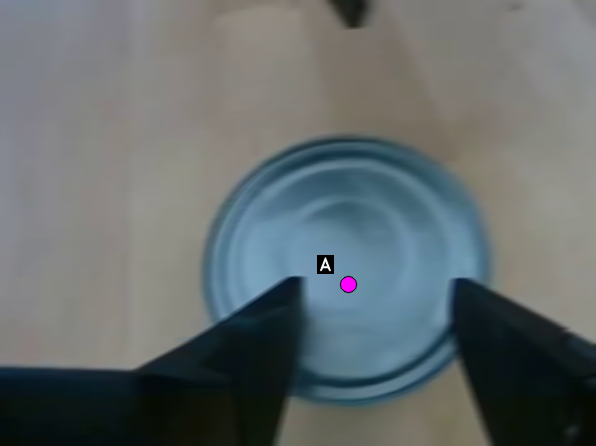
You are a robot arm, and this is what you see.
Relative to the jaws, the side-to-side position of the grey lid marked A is 0.3 inches left.
